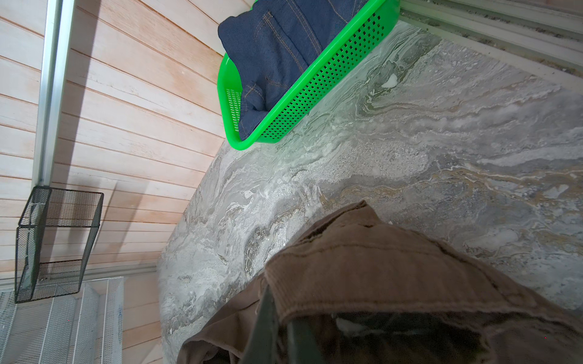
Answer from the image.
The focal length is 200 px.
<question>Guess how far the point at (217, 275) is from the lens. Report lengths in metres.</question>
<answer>0.553 metres.</answer>
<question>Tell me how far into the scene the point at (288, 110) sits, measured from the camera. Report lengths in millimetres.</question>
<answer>359 millimetres.</answer>
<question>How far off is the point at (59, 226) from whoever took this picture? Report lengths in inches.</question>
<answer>24.6 inches.</answer>
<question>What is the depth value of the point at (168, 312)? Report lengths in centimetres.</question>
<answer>74.9 centimetres.</answer>
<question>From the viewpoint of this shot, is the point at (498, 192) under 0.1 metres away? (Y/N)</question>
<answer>N.</answer>
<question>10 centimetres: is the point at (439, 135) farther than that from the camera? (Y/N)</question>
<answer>Y.</answer>
